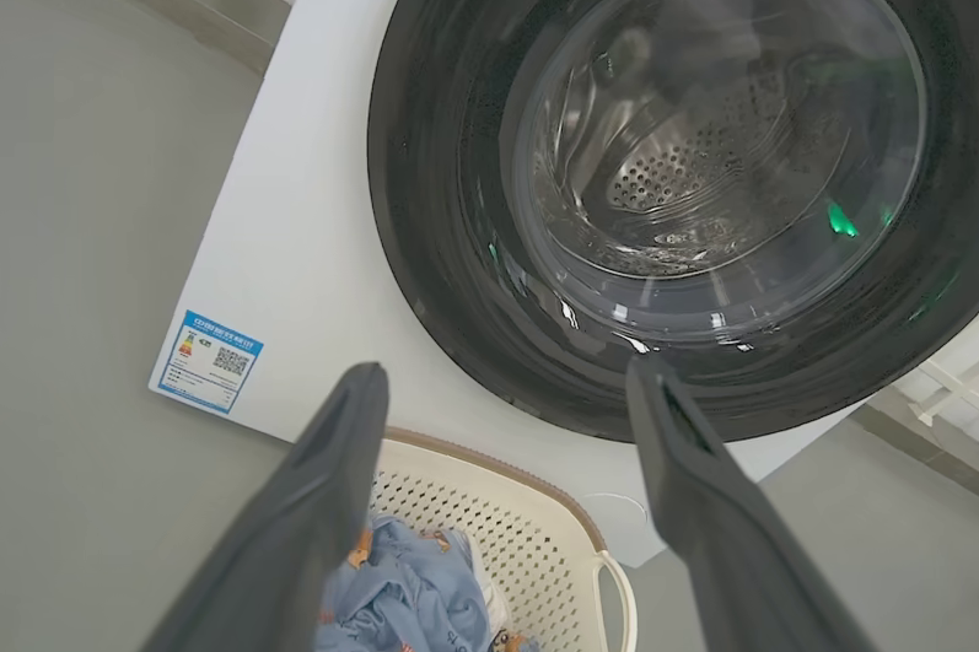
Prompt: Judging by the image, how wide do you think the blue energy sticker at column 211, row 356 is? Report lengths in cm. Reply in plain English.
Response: The width across the blue energy sticker at column 211, row 356 works out to 6.4 cm.

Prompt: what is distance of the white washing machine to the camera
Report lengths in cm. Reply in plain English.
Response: The estimated depth of the white washing machine from the camera is 43.8 cm.

